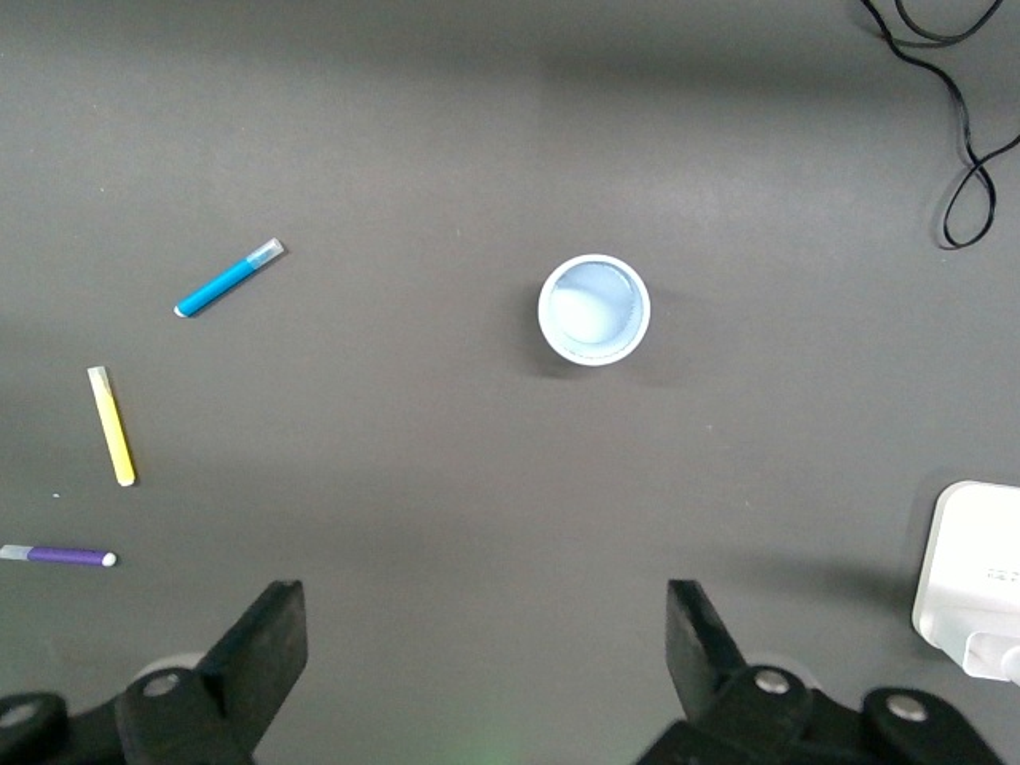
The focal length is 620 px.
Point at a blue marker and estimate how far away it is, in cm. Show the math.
Location: (243, 270)
Edges: (176, 315), (280, 243)
Size in pixels = sqrt((280 - 176)^2 + (315 - 243)^2) = 126 px
Actual size ≈ 13.6 cm
Depth = focal length * actual size / size in pixels = 620 * 13.6 / 126 = 66.9 cm
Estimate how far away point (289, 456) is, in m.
0.655
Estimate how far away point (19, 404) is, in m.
0.679
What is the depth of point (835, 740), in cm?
9.7
